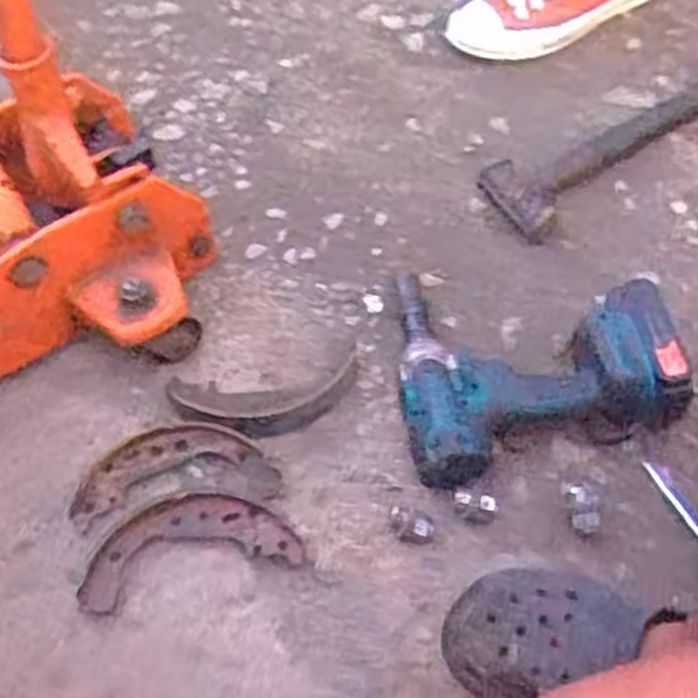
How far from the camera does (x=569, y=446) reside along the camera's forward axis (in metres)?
0.75

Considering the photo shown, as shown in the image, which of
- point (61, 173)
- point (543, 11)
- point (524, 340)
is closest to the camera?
point (61, 173)

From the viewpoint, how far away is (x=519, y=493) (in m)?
0.74

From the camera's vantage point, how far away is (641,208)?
89.0 centimetres

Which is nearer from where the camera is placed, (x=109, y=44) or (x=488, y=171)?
(x=488, y=171)

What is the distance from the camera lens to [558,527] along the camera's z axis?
732 mm

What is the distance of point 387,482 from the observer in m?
0.77

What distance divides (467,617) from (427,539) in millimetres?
87

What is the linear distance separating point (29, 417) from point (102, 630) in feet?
0.67

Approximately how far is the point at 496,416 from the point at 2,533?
434mm

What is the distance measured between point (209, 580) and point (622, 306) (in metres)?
0.40

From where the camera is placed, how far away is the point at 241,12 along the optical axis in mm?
1087

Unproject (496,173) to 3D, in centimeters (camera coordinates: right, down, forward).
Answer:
(15.0, -17.9, 89.7)

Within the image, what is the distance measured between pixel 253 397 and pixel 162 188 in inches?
8.12

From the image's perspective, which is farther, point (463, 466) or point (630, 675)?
point (463, 466)

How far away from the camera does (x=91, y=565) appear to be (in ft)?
2.40

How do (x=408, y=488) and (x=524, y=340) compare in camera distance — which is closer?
(x=408, y=488)

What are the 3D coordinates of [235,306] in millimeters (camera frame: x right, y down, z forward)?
(-110, -41, 858)

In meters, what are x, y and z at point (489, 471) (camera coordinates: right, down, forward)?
(0.117, 0.102, 0.745)

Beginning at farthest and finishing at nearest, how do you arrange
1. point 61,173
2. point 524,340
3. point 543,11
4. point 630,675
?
point 543,11 → point 524,340 → point 61,173 → point 630,675

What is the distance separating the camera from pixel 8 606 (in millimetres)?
732

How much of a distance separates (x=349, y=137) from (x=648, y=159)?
1.043 ft

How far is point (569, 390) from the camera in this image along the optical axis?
0.74m
